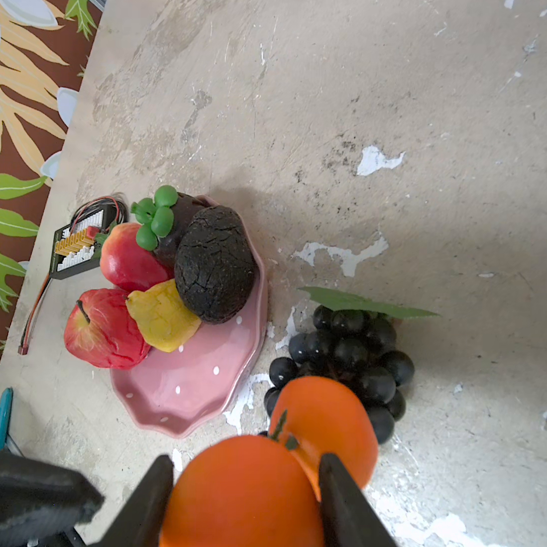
how wide the avocado at (215, 267) is? No need to be exact. -> 57 millimeters.
Quick one: depth of the avocado at (215, 267)? No need to be exact. -> 226 millimeters.
what is distance between the pink dish at (179, 387) and the avocado at (215, 267)
No need to be exact. -> 122 millimeters.
